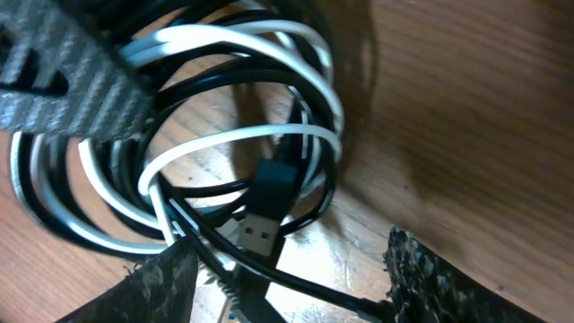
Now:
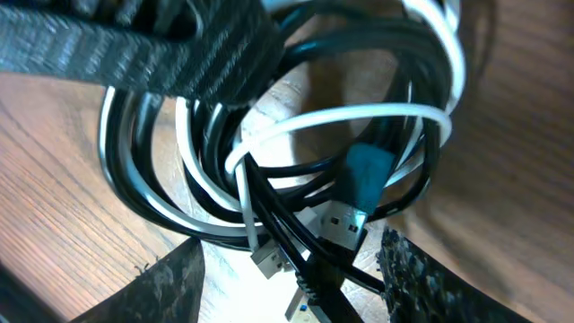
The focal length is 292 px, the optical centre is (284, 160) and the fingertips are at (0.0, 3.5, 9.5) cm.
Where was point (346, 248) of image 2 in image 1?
[261, 255]
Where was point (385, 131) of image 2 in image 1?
[289, 148]
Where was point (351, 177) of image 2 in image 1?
[259, 190]
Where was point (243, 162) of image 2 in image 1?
[157, 184]
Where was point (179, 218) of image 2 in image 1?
[107, 241]
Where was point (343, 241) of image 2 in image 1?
[258, 249]
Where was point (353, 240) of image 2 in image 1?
[268, 246]
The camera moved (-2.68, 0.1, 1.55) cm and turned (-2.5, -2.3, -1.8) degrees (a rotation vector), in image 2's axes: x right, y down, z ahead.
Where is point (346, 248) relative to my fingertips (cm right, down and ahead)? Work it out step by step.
Same point in image 1: (261, 255)
Lens distortion: small
Without the rotation = (261, 255) rotated by (2.5, 2.3, 1.8) degrees = (270, 240)
Disparity in x = 270 − 346 = -76 px
Pixels from centre = 270 − 284 = -14 px
Depth = (focal length × move right − pixels from centre × move ahead) / disparity = (292 × (-2.68) − (-14) × 1.55) / (-76) = (-782.56 − (-21.7)) / (-76) = -760.86 / (-76) = 10.0 cm
Right of the camera = (x − centre x) × depth / focal length = (346 − 284) × 10.0 / 292 = 2.1 cm
Down from the camera = (y − centre y) × depth / focal length = (248 − 160) × 10.0 / 292 = 3.0 cm
From the fingertips = (right, down, depth) − fingertips = (2.1, 3.0, 10.0) − (0.0, 3.5, 9.5) = (2.1, -0.5, 0.5) cm
Would the fingertips close on that exact spot? maybe
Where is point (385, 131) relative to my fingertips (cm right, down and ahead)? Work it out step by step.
Same point in image 1: (289, 148)
Lens distortion: small
Without the rotation = (289, 148) rotated by (2.5, 2.3, 1.8) degrees = (301, 136)
Disparity in x = 301 − 385 = -84 px
Pixels from centre = 301 − 284 = 17 px
Depth = (focal length × move right − pixels from centre × move ahead) / disparity = (292 × (-2.68) − 17 × 1.55) / (-84) = (-782.56 − 26.35) / (-84) = -808.91 / (-84) = 9.6 cm
Right of the camera = (x − centre x) × depth / focal length = (385 − 284) × 9.6 / 292 = 3.3 cm
Down from the camera = (y − centre y) × depth / focal length = (131 − 160) × 9.6 / 292 = -1.0 cm
From the fingertips = (right, down, depth) − fingertips = (3.3, -1.0, 9.6) − (0.0, 3.5, 9.5) = (3.3, -4.5, 0.1) cm
Would the fingertips close on that exact spot? no
